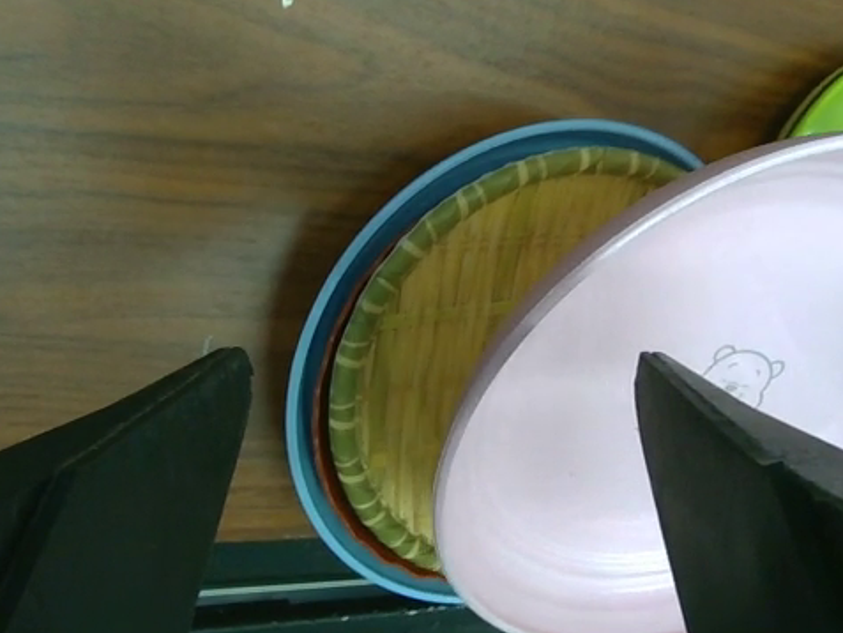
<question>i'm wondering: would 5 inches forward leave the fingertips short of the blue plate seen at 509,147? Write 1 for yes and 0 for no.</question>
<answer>0</answer>
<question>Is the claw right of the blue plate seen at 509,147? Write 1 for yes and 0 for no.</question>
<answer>0</answer>
